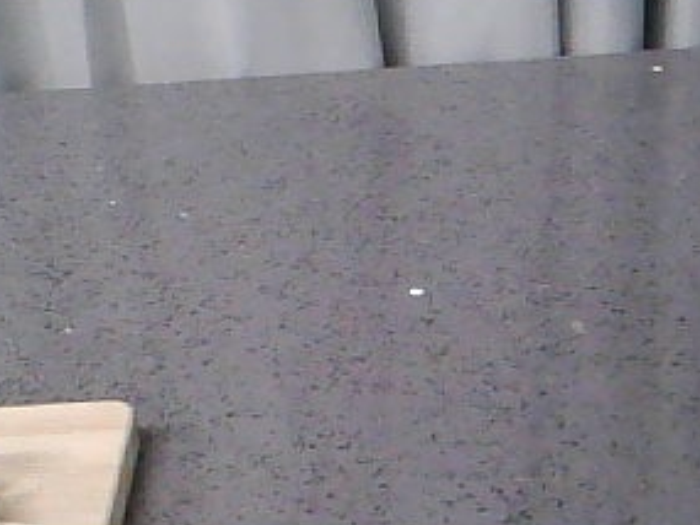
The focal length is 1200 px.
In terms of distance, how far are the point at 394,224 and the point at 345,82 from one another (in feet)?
0.555

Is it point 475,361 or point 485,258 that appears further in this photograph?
point 485,258

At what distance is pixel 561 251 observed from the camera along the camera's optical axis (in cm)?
55.9

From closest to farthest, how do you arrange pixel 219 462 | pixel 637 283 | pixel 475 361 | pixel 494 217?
pixel 219 462 < pixel 475 361 < pixel 637 283 < pixel 494 217

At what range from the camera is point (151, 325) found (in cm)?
52.8

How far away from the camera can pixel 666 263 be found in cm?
54.5

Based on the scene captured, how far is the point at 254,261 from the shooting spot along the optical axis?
564 millimetres

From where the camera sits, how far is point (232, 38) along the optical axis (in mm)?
728

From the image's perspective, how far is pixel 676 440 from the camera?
0.450 meters

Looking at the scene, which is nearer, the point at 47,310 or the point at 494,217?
the point at 47,310

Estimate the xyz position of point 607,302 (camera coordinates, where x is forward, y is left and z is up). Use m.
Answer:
(0.522, -0.110, -0.017)

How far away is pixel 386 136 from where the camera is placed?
2.179 feet

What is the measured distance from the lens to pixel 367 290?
0.541m

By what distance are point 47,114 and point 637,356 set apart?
39.0cm

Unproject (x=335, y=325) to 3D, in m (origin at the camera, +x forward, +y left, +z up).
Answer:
(0.519, 0.006, -0.026)

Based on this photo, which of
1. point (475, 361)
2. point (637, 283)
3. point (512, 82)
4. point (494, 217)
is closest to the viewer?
point (475, 361)

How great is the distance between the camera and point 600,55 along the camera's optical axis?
739 mm

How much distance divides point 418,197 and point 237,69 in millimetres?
191

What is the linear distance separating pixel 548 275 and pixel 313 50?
0.851 ft

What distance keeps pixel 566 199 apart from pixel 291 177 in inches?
5.60

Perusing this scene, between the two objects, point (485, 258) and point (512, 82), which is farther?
point (512, 82)

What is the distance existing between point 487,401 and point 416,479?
0.051 metres

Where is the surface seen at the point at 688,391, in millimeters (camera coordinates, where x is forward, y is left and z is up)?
(472, -129, -48)
